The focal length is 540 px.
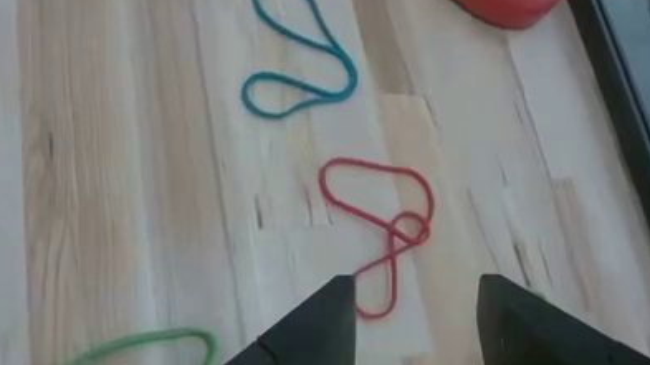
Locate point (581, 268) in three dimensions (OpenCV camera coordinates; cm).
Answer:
(16.9, 5.7, 34.1)

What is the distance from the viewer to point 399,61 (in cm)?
33.3

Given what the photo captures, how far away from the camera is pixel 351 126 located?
29.9 centimetres

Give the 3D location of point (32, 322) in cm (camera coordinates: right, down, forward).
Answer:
(-10.6, 5.1, 20.1)

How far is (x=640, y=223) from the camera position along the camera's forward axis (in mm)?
387

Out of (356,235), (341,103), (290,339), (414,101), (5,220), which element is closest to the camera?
(290,339)

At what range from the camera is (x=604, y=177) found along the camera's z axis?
387mm

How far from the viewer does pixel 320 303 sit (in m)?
0.090

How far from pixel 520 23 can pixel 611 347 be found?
367 millimetres

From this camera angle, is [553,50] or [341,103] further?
[553,50]

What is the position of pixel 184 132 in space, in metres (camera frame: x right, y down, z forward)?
(-0.064, -0.023, 0.255)

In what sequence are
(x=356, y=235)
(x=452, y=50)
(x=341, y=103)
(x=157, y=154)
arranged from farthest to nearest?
(x=452, y=50) > (x=341, y=103) > (x=356, y=235) > (x=157, y=154)

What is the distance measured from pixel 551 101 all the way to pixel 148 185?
295 millimetres

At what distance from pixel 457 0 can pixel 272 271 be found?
0.243m

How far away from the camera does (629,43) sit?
221.6cm

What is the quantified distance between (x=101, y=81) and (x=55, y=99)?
0.83 inches

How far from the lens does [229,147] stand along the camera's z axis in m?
0.261

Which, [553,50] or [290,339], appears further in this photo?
[553,50]

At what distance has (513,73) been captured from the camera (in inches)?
15.01

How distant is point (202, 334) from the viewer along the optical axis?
0.225m

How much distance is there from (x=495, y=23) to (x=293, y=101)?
0.187m

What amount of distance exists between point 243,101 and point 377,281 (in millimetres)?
113

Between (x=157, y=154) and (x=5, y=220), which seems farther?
(x=157, y=154)
